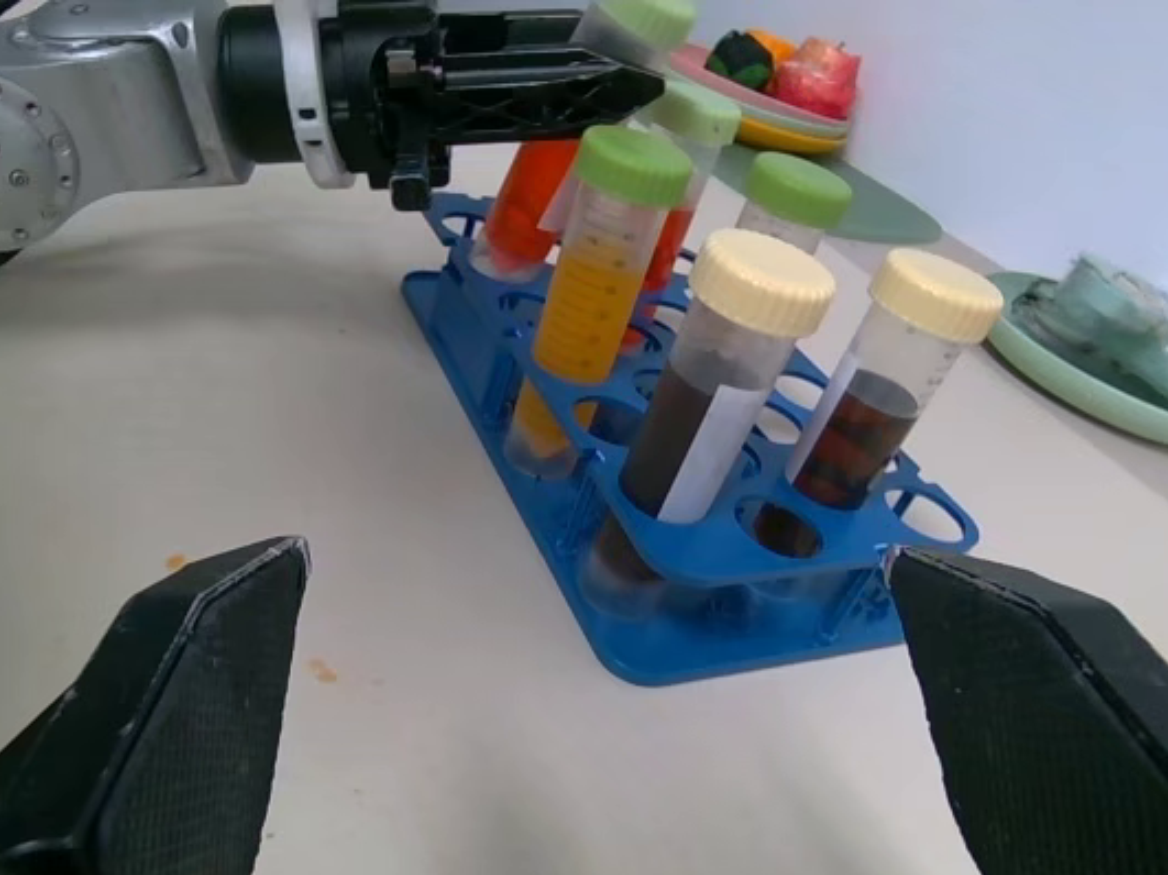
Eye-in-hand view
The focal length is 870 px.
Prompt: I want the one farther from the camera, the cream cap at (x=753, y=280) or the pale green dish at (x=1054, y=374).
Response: The pale green dish is more distant.

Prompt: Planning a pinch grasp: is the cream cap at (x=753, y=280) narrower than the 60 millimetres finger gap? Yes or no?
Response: Yes.

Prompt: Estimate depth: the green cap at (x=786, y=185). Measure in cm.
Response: Close to 27.4 centimetres.

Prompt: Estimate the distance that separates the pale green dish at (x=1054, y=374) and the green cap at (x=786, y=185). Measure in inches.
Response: I'd say 13.0 inches.

